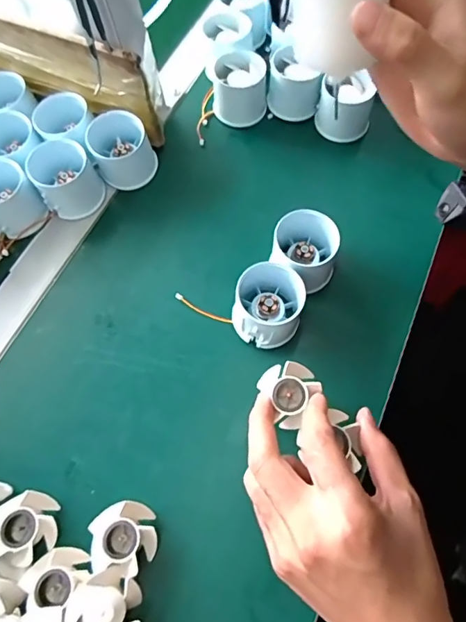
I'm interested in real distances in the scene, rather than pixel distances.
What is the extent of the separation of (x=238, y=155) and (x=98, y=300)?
0.657 feet

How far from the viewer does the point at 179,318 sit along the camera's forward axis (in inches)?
15.60

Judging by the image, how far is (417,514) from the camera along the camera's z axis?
0.914ft

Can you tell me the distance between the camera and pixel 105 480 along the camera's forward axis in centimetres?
35.8

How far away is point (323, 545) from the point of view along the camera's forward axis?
25.5cm

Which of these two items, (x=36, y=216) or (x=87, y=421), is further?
(x=36, y=216)

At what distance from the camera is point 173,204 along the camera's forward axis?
0.442 m

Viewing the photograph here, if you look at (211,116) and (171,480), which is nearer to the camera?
(171,480)

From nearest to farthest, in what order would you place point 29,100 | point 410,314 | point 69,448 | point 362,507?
1. point 362,507
2. point 69,448
3. point 410,314
4. point 29,100

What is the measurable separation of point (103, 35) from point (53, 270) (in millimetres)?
209

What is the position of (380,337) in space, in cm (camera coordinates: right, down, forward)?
(12.8, 2.2, 39.9)

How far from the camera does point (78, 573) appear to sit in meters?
0.328

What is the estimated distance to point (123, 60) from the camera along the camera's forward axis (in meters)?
0.370

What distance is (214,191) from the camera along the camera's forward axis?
449mm

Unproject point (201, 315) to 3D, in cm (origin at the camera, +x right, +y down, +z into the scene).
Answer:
(-2.6, 0.2, 39.7)

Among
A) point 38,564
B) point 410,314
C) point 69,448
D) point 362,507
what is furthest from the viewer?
point 410,314

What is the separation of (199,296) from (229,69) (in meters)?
0.235

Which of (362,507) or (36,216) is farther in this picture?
(36,216)

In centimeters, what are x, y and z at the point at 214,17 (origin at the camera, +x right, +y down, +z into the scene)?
(-2.0, -31.5, 46.8)

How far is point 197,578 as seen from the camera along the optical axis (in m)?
0.333

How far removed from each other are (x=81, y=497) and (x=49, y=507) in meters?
0.021

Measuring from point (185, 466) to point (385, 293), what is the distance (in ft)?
0.715

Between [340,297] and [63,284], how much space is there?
0.800 ft
